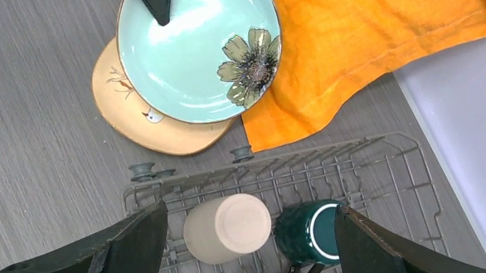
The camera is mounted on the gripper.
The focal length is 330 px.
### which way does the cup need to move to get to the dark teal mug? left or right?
right

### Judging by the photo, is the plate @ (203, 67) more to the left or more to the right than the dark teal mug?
left

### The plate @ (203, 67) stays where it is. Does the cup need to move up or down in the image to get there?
up

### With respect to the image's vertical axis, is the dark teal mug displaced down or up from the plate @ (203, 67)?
down

